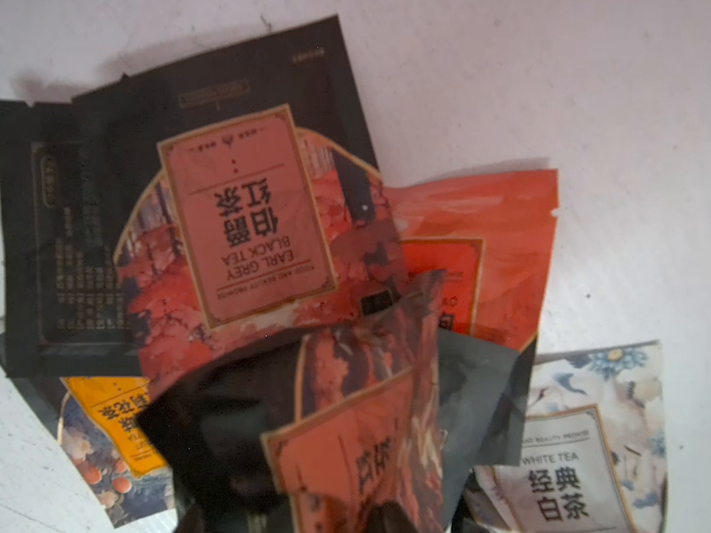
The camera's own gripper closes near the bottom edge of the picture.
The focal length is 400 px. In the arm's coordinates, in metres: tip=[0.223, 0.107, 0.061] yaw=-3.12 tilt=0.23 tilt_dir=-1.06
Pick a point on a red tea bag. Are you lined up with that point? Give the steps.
Red tea bag: at (355, 456)
Going straight down, the gripper lands at: (310, 527)
Error right in the image ≈ 0.010 m
Error up in the image ≈ 0.027 m
Image right, in the arm's axes = (cos(yaw), sin(yaw)) = (cos(-3.12), sin(-3.12)) = (-1.000, -0.022)
Image up, in the arm's axes = (-sin(yaw), cos(yaw)) = (0.022, -1.000)
Move = error right × image right + error up × image up = 0.010 × (-1.000, -0.022) + 0.027 × (0.022, -1.000) = (-0.009, -0.027) m
Target = tip + move = (0.223, 0.107) + (-0.009, -0.027) = (0.214, 0.080) m
Distance to move = √((-0.009)² + (-0.027)²) = 0.028 m
Lined up (within 0.02 m)? 0.028 ≥ 0.02, so no
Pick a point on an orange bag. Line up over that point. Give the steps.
Orange bag: at (115, 420)
Going straight down, the gripper lands at: (310, 527)
Error right in the image ≈ -0.081 m
Error up in the image ≈ -0.007 m (as if seen from straight overhead; perspective puts the point's pixel above the landing spot)
Image right, in the arm's axes = (cos(yaw), sin(yaw)) = (cos(-3.12), sin(-3.12)) = (-1.000, -0.022)
Image up, in the arm's axes = (-sin(yaw), cos(yaw)) = (0.022, -1.000)
Move = error right × image right + error up × image up = -0.081 × (-1.000, -0.022) + (-0.007) × (0.022, -1.000) = (0.081, 0.009) m
Target = tip + move = (0.223, 0.107) + (0.081, 0.009) = (0.304, 0.116) m
Distance to move = √(0.081² + 0.009²) = 0.081 m
Already lined up (within 0.02 m)? 0.081 ≥ 0.02, so no
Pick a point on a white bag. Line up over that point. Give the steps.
White bag: at (565, 474)
Going straight down, the gripper lands at: (310, 527)
Error right in the image ≈ 0.085 m
Error up in the image ≈ -0.018 m (as if seen from straight overhead; perspective puts the point's pixel above the landing spot)
Image right, in the arm's axes = (cos(yaw), sin(yaw)) = (cos(-3.12), sin(-3.12)) = (-1.000, -0.022)
Image up, in the arm's axes = (-sin(yaw), cos(yaw)) = (0.022, -1.000)
Move = error right × image right + error up × image up = 0.085 × (-1.000, -0.022) + (-0.018) × (0.022, -1.000) = (-0.085, 0.016) m
Target = tip + move = (0.223, 0.107) + (-0.085, 0.016) = (0.138, 0.123) m
Distance to move = √((-0.085)² + 0.016²) = 0.086 m
Already lined up (within 0.02 m)? 0.086 ≥ 0.02, so no
